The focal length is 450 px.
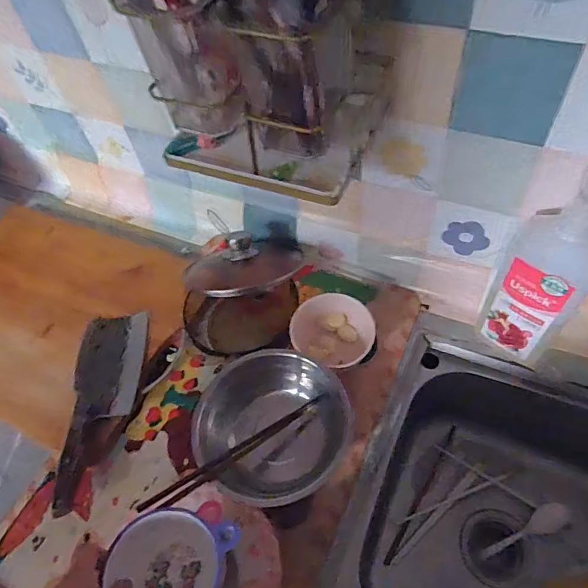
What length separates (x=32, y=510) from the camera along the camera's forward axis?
567 mm

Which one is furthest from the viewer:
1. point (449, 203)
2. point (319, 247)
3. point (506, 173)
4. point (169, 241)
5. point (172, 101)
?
point (169, 241)

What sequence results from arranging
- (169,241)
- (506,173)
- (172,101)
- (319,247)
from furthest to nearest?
1. (169,241)
2. (319,247)
3. (506,173)
4. (172,101)

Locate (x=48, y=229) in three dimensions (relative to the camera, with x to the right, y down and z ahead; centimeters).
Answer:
(-42.8, -11.2, 81.9)

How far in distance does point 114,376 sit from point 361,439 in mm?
352

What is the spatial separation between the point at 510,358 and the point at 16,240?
0.828m

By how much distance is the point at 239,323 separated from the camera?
0.688 m

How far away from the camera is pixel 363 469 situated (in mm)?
552

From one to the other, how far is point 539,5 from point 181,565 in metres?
0.616

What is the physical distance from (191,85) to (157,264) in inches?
16.06

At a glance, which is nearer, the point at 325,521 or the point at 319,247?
the point at 325,521

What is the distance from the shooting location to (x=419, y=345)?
0.642 m

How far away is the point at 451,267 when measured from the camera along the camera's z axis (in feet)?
2.119

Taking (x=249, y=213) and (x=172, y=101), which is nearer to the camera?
(x=172, y=101)

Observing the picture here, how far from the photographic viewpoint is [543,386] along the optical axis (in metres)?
0.609

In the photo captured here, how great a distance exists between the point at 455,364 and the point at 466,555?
303 millimetres

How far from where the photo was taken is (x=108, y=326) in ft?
2.249

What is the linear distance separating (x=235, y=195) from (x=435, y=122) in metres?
0.353

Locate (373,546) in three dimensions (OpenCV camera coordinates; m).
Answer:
(0.122, 0.385, 0.658)

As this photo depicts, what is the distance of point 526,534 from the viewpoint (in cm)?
66.7

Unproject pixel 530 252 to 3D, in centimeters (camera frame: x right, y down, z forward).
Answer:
(25.5, -4.4, 47.0)

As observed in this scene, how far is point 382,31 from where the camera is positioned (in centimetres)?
41.2

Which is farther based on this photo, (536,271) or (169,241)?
(169,241)
